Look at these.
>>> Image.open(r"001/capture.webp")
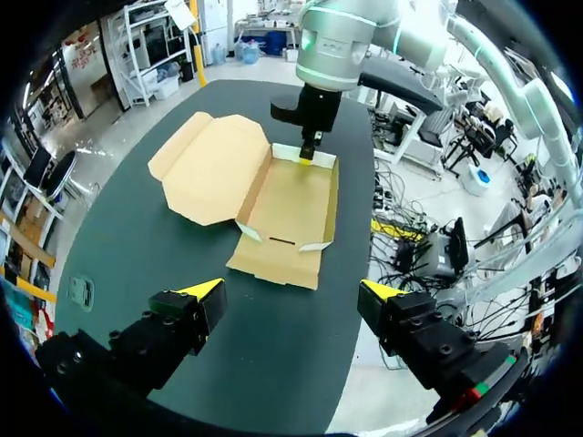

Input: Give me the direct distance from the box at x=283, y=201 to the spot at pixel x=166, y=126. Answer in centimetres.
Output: 47.6 centimeters
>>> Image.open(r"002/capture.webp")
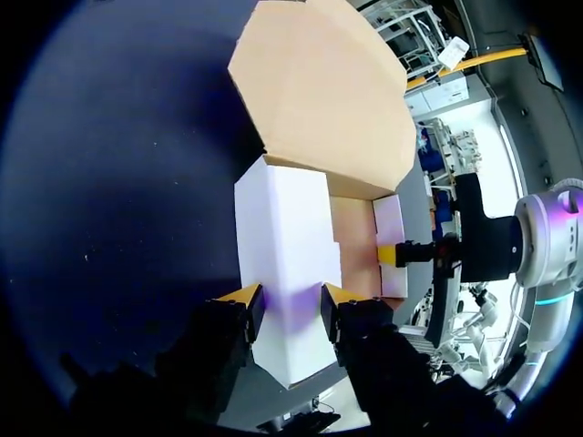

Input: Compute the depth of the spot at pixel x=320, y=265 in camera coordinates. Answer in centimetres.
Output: 11.0 centimeters
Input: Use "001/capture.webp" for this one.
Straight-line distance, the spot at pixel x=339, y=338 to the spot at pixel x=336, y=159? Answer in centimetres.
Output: 33.4 centimeters
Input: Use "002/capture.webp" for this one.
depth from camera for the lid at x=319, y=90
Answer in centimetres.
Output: 10.8 centimeters
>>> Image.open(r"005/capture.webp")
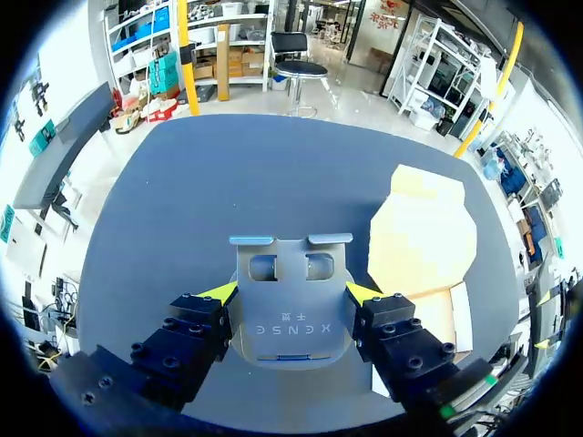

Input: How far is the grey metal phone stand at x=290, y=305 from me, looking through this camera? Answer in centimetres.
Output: 9.2 centimeters
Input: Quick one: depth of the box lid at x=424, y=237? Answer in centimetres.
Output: 21.9 centimeters
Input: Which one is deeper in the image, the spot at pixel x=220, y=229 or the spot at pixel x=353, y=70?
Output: The spot at pixel x=353, y=70
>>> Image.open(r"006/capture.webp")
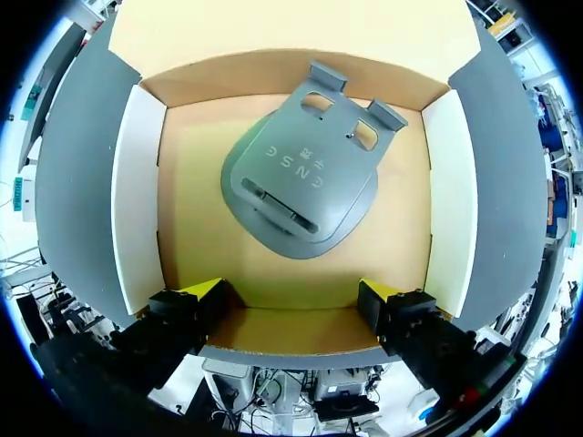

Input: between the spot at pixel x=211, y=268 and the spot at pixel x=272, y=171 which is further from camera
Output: The spot at pixel x=211, y=268
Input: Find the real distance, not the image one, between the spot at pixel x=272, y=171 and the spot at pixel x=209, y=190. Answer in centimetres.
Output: 4.6 centimeters
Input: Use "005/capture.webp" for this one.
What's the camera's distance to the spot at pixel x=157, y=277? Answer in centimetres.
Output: 22.0 centimeters
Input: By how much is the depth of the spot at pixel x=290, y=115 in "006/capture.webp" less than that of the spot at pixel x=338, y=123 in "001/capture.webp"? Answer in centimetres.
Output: 44.0 centimeters
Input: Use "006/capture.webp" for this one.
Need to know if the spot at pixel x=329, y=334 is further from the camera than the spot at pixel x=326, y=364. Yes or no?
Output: No
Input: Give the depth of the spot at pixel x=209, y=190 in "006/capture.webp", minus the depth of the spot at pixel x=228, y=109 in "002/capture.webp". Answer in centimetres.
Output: -2.8 centimeters
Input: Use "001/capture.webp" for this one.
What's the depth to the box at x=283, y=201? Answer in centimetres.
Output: 36.0 centimeters
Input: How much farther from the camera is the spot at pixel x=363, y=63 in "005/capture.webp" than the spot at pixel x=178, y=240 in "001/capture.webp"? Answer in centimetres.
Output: 255.5 centimeters
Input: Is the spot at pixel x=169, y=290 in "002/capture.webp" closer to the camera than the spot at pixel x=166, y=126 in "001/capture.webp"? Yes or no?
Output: Yes
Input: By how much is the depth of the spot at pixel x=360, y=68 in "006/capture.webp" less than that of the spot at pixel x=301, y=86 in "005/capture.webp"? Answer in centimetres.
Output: 112.9 centimeters
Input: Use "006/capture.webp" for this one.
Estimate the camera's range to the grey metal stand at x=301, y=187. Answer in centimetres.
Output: 8.2 centimeters
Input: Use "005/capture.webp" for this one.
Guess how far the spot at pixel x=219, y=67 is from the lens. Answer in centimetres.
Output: 154.8 centimeters
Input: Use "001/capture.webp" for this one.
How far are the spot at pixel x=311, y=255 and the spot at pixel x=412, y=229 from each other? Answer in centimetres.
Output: 122.9 centimeters
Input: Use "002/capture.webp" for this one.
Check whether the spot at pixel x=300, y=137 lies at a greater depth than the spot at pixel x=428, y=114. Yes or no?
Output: No
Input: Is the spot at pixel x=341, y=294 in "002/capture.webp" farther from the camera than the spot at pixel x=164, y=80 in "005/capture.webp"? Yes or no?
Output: No
